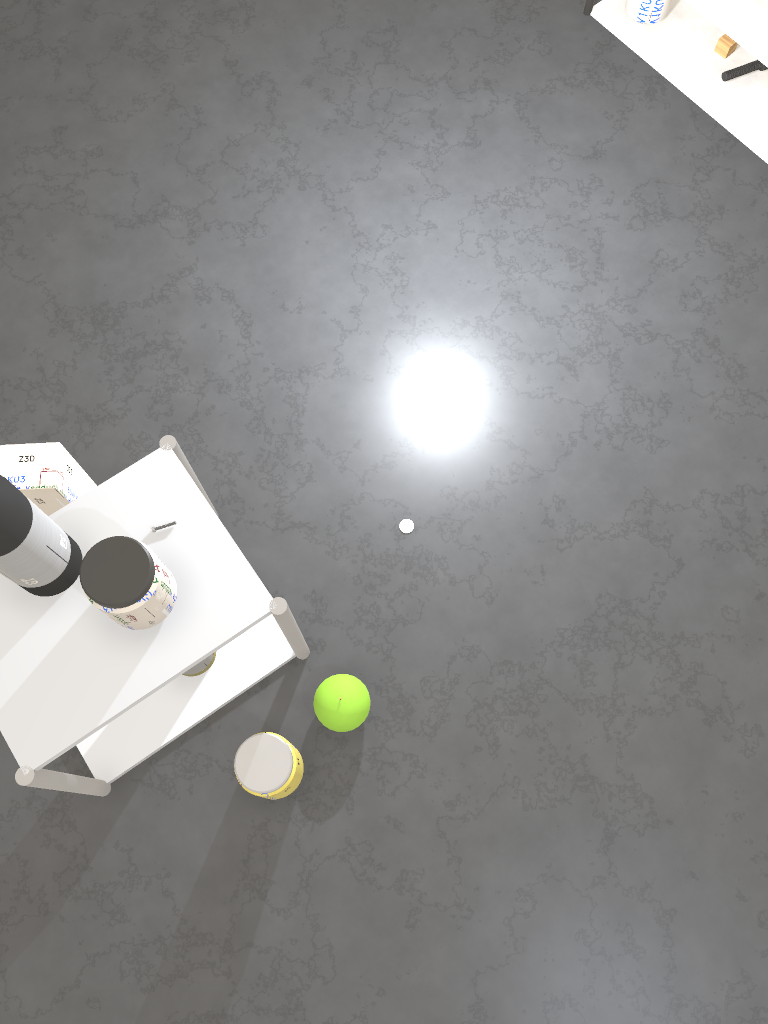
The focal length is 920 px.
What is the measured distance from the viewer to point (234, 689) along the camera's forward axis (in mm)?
1245

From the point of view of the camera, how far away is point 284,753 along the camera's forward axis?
1.116m

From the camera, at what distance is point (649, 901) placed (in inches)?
45.69

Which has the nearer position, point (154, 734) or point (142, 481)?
point (142, 481)

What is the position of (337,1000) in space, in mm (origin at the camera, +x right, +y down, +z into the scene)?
(-57, 603, 1129)

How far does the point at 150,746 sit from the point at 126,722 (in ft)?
0.155

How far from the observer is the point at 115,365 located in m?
1.430

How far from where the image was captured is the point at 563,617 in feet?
4.215

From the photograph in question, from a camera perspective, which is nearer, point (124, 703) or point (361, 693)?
point (124, 703)

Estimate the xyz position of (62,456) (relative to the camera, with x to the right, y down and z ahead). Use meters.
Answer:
(-0.429, -0.074, 1.221)

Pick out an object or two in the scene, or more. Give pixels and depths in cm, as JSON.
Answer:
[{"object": "jar", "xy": [268, 766], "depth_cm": 111.1}]

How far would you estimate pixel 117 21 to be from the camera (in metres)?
1.667

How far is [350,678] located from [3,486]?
52.7 centimetres

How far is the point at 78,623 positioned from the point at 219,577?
0.162 m

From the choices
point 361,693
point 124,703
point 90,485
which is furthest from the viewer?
point 90,485

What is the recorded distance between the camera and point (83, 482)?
1302mm

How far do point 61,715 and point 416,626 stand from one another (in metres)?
0.498

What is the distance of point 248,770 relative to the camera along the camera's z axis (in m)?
1.110
